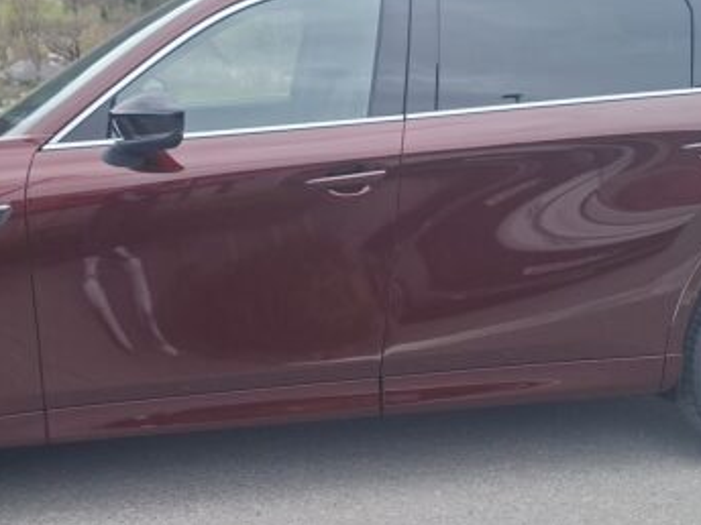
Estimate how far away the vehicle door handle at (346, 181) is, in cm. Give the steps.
Opposite edges: (305, 186), (387, 175)
Real size ≈ 23.7 cm
Size in the image = √((387 − 305)² + (186 − 175)²) = 83 px
Focal length ≈ 1080 px
Depth = focal length × real size ÷ size in the image = 1080 × 23.7 ÷ 83 = 308.4 cm
